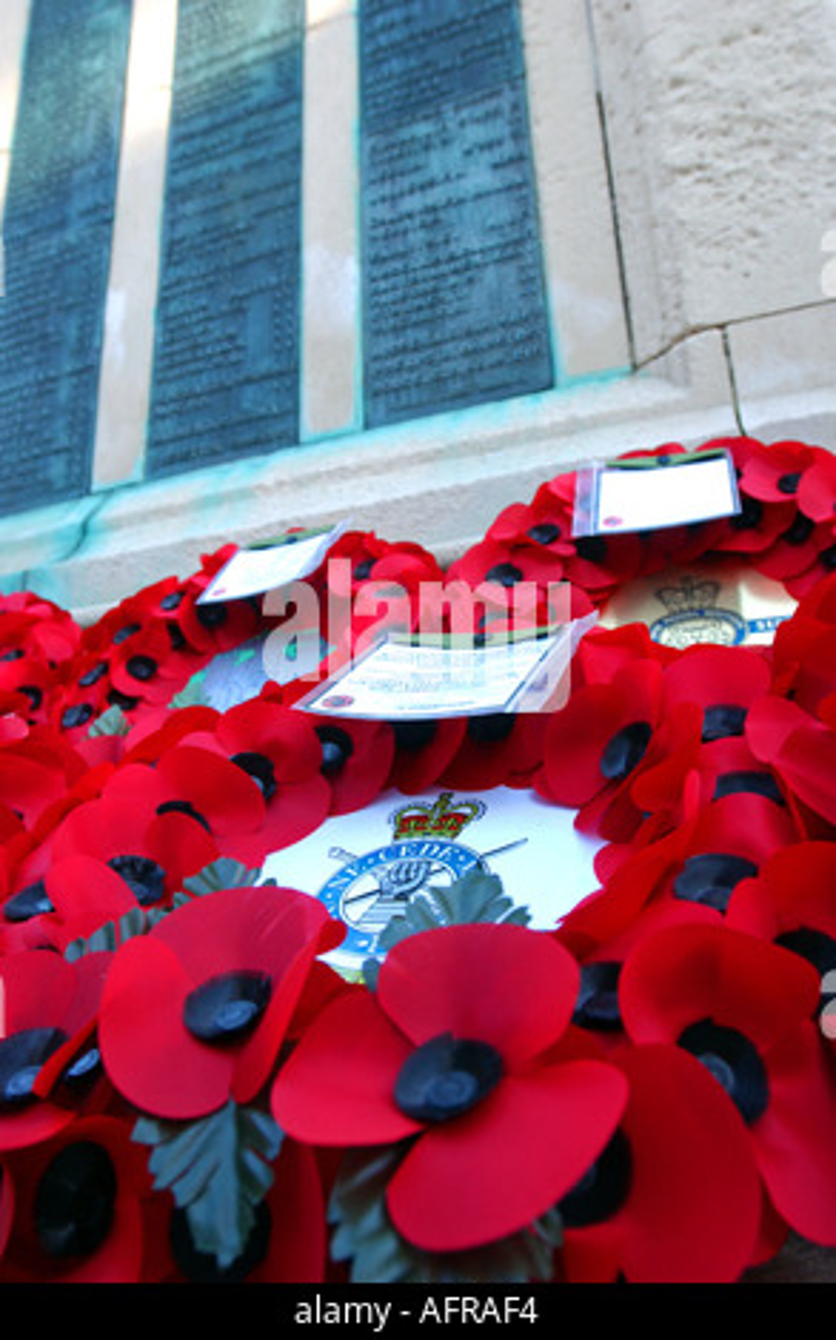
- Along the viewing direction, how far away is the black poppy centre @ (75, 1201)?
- 28 centimetres
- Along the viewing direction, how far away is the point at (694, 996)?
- 30 centimetres
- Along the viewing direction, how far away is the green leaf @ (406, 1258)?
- 25 centimetres
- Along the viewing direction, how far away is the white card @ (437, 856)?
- 44 centimetres
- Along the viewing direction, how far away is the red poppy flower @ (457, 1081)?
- 27 centimetres
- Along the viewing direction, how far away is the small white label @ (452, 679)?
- 50 centimetres
